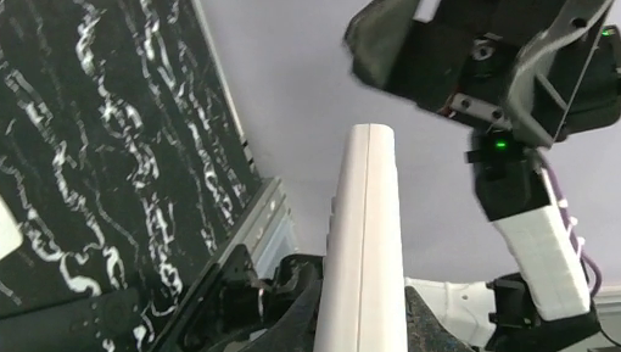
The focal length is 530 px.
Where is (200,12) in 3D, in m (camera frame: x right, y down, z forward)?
(-0.150, -0.226, 0.780)

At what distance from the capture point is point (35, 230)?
1.380 ft

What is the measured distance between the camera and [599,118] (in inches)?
14.65

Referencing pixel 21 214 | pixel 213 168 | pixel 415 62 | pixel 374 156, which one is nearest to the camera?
pixel 374 156

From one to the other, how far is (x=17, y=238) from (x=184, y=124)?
281 millimetres

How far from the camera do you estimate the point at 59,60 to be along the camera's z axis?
477 millimetres

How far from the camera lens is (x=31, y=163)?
1.405 feet

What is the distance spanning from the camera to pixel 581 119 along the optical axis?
377mm

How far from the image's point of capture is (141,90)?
583mm

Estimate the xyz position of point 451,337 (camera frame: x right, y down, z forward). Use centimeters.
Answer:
(2.7, 3.1, 9.6)

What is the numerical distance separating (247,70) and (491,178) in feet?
1.638

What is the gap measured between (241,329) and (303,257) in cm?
11.3

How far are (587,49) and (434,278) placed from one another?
2.247 feet

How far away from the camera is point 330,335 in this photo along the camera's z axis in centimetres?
8.8

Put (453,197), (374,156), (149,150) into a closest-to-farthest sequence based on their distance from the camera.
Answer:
(374,156) < (149,150) < (453,197)

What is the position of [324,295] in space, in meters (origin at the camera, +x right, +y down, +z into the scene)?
(0.003, 0.023, 0.101)

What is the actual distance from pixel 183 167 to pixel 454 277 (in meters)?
0.519

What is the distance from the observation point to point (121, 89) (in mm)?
550

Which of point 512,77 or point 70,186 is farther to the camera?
point 70,186

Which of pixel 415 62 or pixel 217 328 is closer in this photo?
pixel 415 62

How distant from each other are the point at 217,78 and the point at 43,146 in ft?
1.114

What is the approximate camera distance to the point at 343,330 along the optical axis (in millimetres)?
88

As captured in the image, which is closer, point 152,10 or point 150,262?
point 150,262
